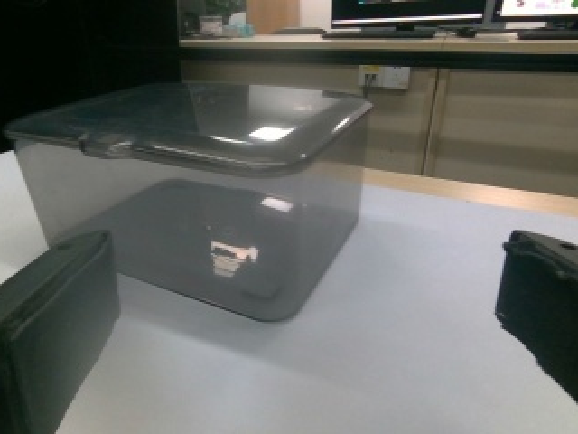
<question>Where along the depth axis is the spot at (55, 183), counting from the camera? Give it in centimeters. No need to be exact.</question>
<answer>26 centimeters.</answer>
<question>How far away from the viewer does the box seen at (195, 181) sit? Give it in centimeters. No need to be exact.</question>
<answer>21 centimeters.</answer>
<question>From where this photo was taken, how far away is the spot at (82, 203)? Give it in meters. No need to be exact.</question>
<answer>0.26 meters.</answer>
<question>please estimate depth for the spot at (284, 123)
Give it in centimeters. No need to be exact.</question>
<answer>23 centimeters.</answer>
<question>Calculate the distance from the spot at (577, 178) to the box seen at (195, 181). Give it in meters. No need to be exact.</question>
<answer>1.50 meters.</answer>
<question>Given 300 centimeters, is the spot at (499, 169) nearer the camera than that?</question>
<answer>Yes.</answer>
